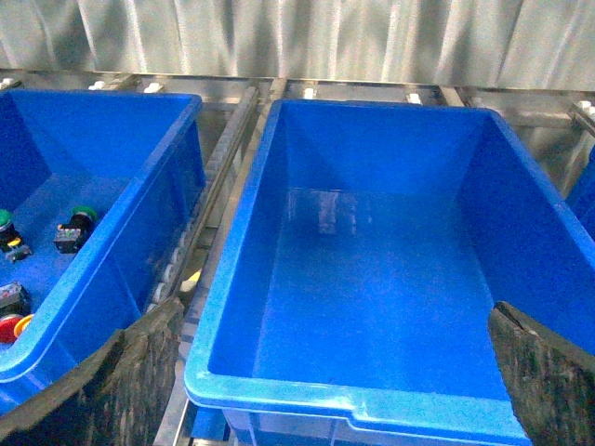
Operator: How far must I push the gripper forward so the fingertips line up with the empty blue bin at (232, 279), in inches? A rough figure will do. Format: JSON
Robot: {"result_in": 7}
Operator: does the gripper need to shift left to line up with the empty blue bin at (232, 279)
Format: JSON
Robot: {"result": true}
